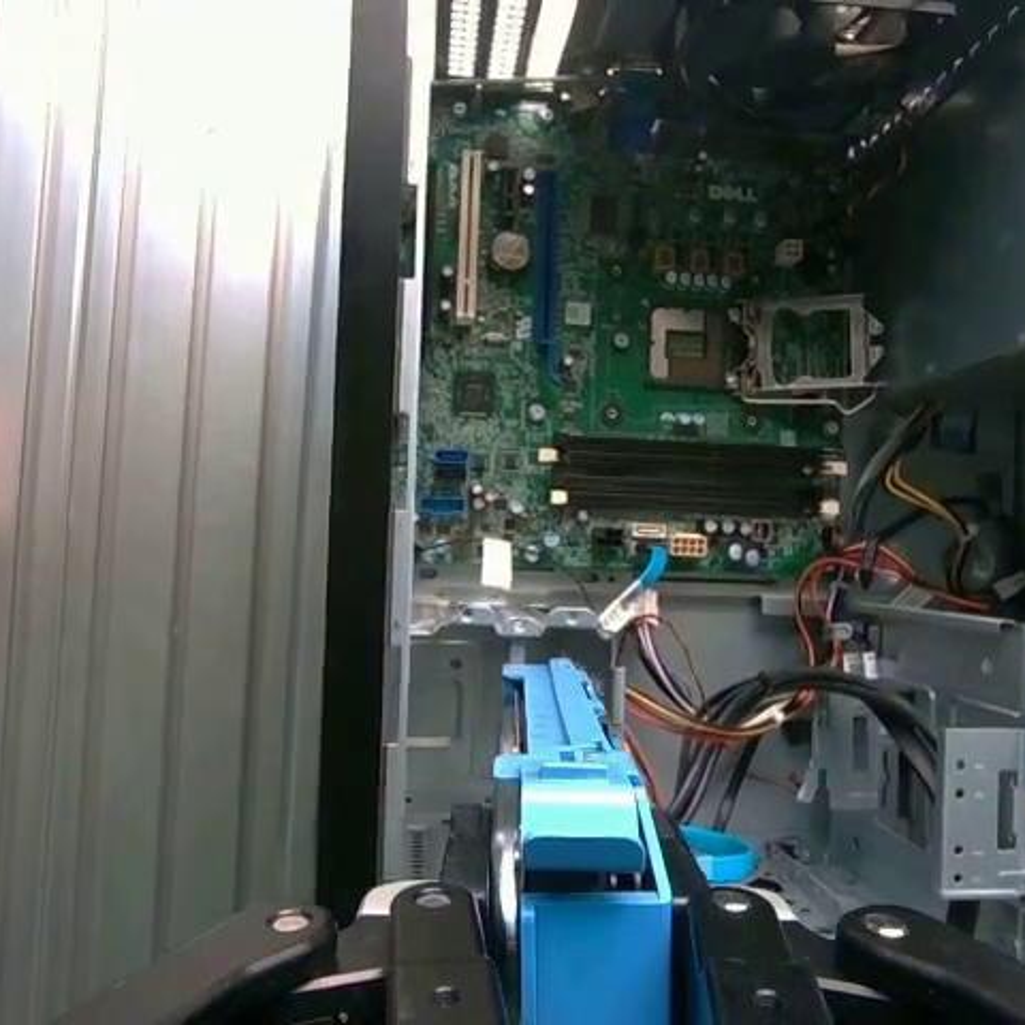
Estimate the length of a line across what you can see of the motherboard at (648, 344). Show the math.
Physical size ≈ 22.0 cm
Opposite edges: (639, 561), (658, 148)
Size in the image = sqrt((658 - 639)^2 + (561 - 148)^2) = 413 px
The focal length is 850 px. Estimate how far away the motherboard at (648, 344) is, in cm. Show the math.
Depth = focal length * physical size / size in the image = 850 * 22.0 / 413 = 45.3 cm
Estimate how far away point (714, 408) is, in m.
0.449
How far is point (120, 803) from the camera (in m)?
0.429
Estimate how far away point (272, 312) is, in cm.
44.5
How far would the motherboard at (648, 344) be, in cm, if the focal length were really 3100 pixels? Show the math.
Depth = focal length * physical size / size in the image = 3100 * 22.0 / 413 = 165.1 cm
